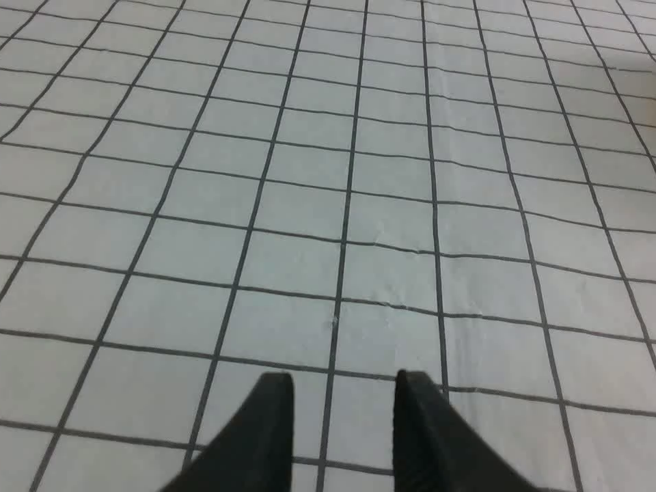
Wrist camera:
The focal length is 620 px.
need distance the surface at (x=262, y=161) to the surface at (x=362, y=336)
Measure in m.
Roughly 0.130 metres.

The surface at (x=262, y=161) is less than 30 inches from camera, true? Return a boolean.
True

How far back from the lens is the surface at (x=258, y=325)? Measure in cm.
Roughly 27.0 centimetres.

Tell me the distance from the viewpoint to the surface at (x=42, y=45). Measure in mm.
Roughly 416 millimetres.

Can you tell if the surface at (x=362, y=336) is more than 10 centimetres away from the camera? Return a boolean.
True

